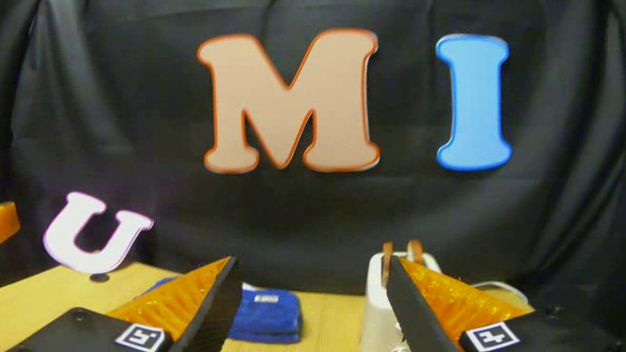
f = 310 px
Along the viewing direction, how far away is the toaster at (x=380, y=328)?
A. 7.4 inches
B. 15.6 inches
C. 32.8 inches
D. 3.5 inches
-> B. 15.6 inches
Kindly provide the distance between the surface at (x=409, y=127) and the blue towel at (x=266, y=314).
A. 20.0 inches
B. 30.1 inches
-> A. 20.0 inches
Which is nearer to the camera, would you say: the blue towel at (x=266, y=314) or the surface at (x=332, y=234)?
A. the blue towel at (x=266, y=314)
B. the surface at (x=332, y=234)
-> A. the blue towel at (x=266, y=314)
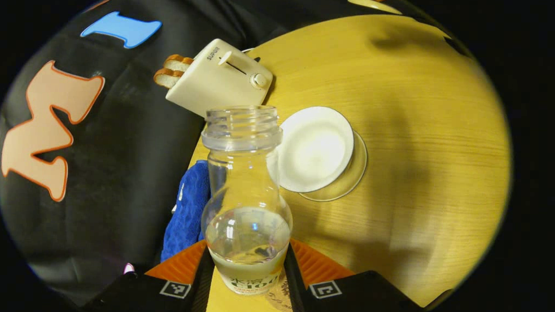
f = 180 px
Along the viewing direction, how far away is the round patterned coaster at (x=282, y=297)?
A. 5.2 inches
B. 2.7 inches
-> A. 5.2 inches
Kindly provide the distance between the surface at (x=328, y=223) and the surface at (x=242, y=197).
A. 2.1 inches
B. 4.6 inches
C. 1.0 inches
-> B. 4.6 inches
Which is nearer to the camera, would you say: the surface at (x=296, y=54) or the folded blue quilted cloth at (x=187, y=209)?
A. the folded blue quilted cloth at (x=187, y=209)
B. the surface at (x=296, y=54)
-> A. the folded blue quilted cloth at (x=187, y=209)
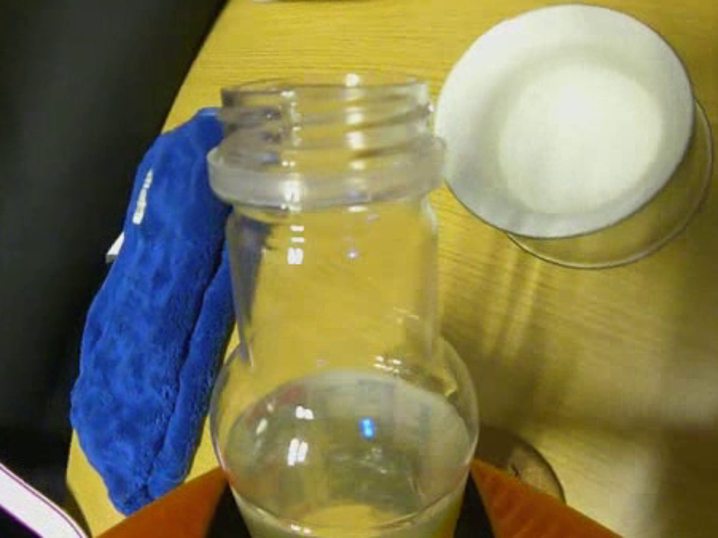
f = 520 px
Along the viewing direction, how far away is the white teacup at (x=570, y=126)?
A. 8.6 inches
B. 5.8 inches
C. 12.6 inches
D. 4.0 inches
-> B. 5.8 inches
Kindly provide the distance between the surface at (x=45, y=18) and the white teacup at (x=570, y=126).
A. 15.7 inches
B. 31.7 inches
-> A. 15.7 inches
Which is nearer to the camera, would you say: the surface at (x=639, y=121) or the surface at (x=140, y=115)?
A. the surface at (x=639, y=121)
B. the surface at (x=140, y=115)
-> A. the surface at (x=639, y=121)
